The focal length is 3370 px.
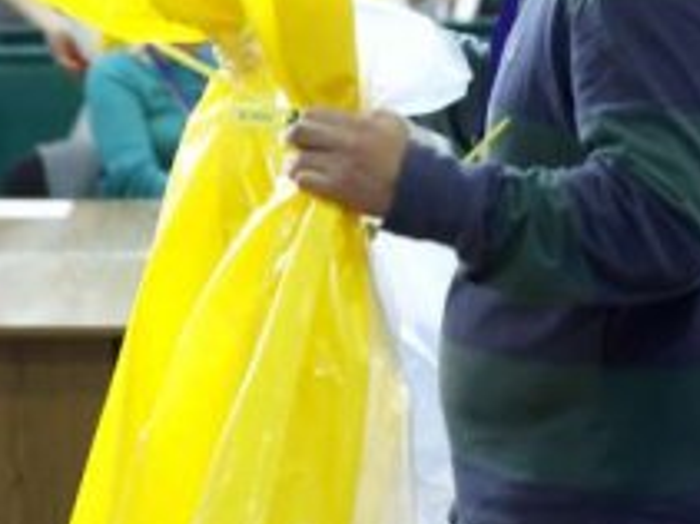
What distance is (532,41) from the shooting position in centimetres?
246

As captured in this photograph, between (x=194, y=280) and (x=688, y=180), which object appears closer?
(x=688, y=180)

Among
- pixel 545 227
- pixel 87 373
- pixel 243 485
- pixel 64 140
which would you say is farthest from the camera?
pixel 64 140

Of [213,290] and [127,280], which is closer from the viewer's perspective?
[213,290]

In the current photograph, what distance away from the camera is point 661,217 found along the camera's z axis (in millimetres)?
2315

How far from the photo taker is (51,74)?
25.8ft

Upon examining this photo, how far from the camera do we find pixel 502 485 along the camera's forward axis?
249 cm

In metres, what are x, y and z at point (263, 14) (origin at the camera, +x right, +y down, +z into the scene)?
(-0.07, -0.21, 2.85)

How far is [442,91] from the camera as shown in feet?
9.42

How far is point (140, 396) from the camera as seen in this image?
330 centimetres

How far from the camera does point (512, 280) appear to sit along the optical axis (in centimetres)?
233

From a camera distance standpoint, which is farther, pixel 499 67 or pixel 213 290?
pixel 213 290

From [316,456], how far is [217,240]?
0.46 metres

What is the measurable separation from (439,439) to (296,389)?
32.0 inches

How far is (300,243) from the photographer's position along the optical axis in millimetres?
3002

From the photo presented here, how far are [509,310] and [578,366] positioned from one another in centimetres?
7

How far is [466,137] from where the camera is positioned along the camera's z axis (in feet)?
12.1

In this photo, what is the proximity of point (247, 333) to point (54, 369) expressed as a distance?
6.52 ft

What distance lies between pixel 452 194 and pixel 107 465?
1052mm

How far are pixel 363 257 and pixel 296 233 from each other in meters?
0.06

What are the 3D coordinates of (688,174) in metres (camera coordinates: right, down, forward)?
(0.23, -0.06, 2.32)

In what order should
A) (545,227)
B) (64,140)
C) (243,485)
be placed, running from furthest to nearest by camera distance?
(64,140), (243,485), (545,227)

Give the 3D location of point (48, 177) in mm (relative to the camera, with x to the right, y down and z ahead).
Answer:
(-645, -181, 7193)
